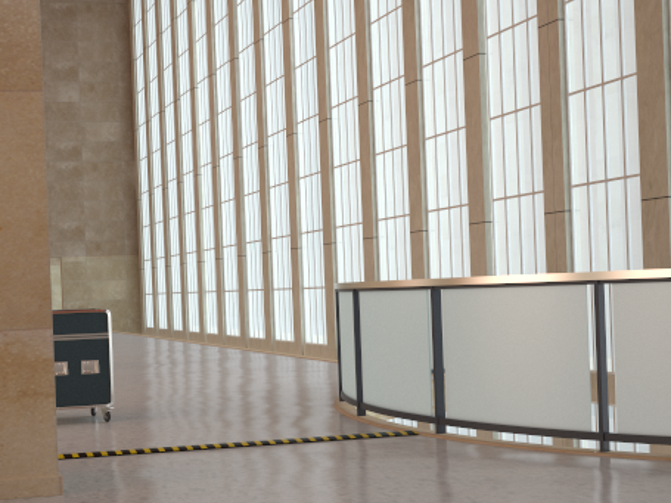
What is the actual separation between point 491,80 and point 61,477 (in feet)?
59.2

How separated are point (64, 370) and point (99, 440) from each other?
235cm

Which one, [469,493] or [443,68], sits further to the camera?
[443,68]

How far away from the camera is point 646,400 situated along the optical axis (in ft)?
41.1

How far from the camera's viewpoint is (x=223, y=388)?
2282 cm

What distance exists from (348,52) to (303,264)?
7353 millimetres

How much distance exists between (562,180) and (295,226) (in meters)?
16.6

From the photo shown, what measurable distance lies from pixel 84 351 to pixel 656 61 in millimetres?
10377

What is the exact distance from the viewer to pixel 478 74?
90.8 ft

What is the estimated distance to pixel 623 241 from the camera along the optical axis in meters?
22.8

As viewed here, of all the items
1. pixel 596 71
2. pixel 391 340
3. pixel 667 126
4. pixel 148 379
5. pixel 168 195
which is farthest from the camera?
pixel 168 195

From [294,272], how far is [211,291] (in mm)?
11574

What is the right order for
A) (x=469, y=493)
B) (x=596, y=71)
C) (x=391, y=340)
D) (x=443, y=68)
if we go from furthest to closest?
1. (x=443, y=68)
2. (x=596, y=71)
3. (x=391, y=340)
4. (x=469, y=493)

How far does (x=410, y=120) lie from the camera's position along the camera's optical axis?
3121 cm

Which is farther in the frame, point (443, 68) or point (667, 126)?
point (443, 68)

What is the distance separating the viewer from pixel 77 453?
1375cm

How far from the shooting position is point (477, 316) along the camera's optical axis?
14130mm

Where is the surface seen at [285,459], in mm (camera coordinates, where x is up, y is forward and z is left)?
(-2098, 13089, 507)

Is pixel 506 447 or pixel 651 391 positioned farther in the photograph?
pixel 506 447

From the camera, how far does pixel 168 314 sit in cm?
5891

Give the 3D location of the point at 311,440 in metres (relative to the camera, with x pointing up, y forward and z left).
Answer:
(-2.10, 14.49, 0.27)

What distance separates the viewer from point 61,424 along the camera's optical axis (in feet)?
57.1

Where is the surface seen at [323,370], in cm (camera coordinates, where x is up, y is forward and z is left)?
(-245, 2676, 25)
